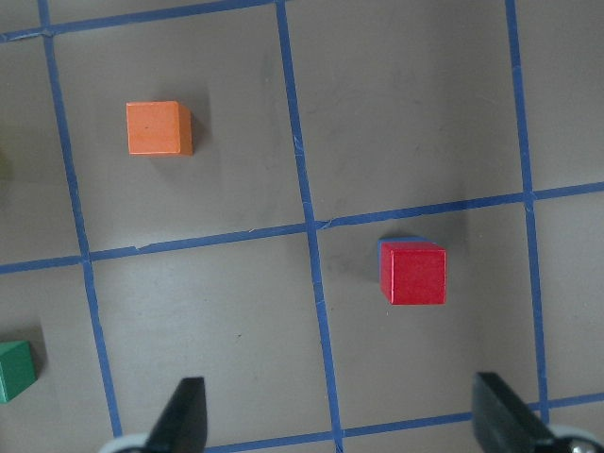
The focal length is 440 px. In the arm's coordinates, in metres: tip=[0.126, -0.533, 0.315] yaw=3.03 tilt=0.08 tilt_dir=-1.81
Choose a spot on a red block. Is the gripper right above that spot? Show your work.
Red block: at (411, 263)
Where the gripper would land: (313, 269)
Error right in the picture ≈ 0.084 m
Error up in the picture ≈ 0.015 m
Picture right, in the arm's axes = (cos(yaw), sin(yaw)) = (cos(3.03), sin(3.03)) = (-0.994, 0.111)
Picture up, in the arm's axes = (-sin(yaw), cos(yaw)) = (-0.111, -0.994)
Move = error right · picture right + error up · picture up = 0.084 · (-0.994, 0.111) + 0.015 · (-0.111, -0.994) = (-0.085, -0.006) m
New position = tip + move = (0.126, -0.533) + (-0.085, -0.006) = (0.041, -0.539) m
Distance to move = √((-0.085)² + (-0.006)²) = 0.085 m
Lined up (within 0.02 m)? 0.085 ≥ 0.02, so no
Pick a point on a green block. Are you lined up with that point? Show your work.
Green block: at (17, 375)
Where the gripper would land: (313, 269)
Error right in the picture ≈ -0.315 m
Error up in the picture ≈ -0.102 m
Picture right, in the arm's axes = (cos(yaw), sin(yaw)) = (cos(3.03), sin(3.03)) = (-0.994, 0.111)
Picture up, in the arm's axes = (-sin(yaw), cos(yaw)) = (-0.111, -0.994)
Move = error right · picture right + error up · picture up = -0.315 · (-0.994, 0.111) + (-0.102) · (-0.111, -0.994) = (0.324, 0.066) m
New position = tip + move = (0.126, -0.533) + (0.324, 0.066) = (0.450, -0.467) m
Distance to move = √(0.324² + 0.066²) = 0.331 m
Lined up (within 0.02 m)? 0.331 ≥ 0.02, so no
